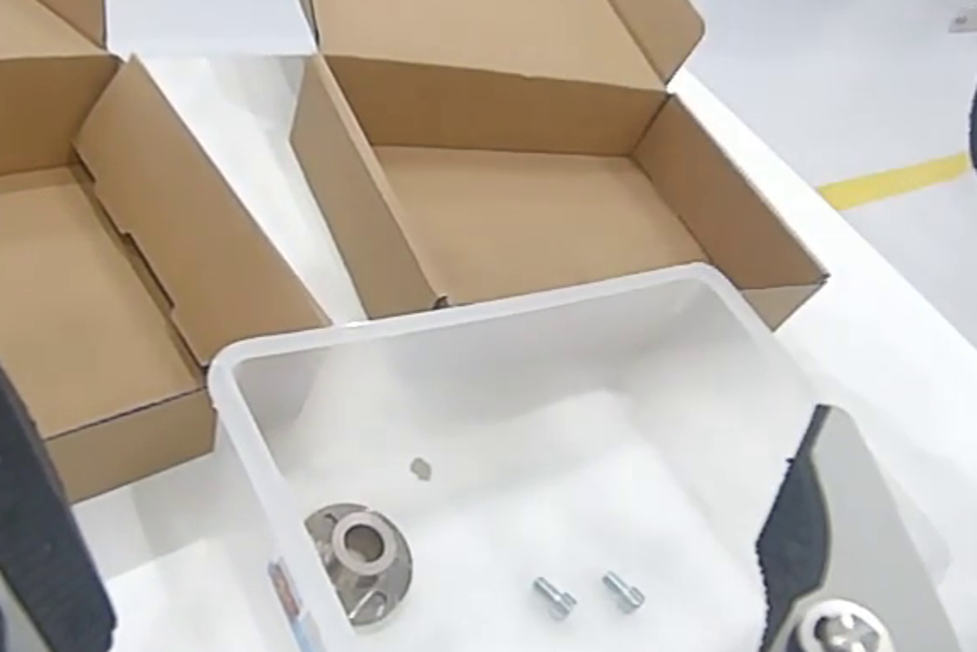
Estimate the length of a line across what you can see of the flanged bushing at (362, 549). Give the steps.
True size ≈ 5.4 cm
Edges: (342, 504), (391, 613)
Size in the image = √((391 − 342)² + (613 − 504)²) = 120 px
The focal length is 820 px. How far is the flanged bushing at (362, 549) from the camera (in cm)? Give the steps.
Distance = focal length × true size ÷ size in the image = 820 × 5.4 ÷ 120 = 36.9 cm
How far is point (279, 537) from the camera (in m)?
0.28
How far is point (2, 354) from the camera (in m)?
0.39
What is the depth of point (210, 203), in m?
0.41
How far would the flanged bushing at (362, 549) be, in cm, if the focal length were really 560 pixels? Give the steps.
Distance = focal length × true size ÷ size in the image = 560 × 5.4 ÷ 120 = 25.2 cm
